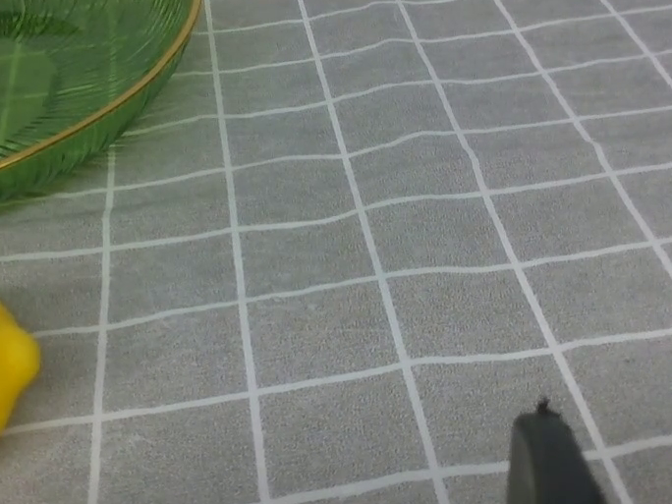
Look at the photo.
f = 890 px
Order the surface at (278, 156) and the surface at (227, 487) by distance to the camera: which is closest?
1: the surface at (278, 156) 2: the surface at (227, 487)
2: the surface at (227, 487)
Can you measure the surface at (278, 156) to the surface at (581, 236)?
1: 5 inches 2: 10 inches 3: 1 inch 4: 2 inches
1: 5 inches
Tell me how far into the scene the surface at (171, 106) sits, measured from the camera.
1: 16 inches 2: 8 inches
1: 16 inches
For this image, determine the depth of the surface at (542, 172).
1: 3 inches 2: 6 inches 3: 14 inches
3: 14 inches
